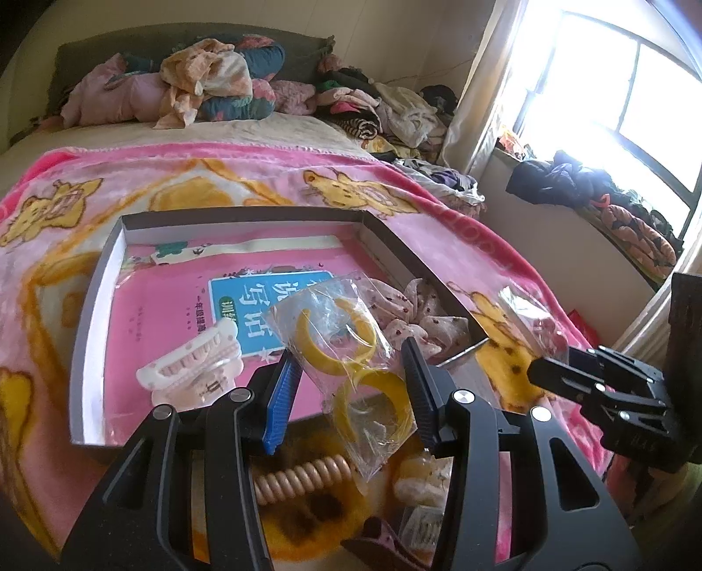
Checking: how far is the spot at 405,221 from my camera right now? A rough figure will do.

It's 46 centimeters away.

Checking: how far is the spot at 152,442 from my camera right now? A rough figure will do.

It's 5 centimeters away.

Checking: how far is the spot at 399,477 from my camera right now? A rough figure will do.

It's 14 centimeters away.

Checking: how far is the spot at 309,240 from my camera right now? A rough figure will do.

It's 32 centimeters away.

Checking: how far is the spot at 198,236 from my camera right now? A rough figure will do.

It's 26 centimeters away.

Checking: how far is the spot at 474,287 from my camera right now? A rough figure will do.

It's 35 centimeters away.

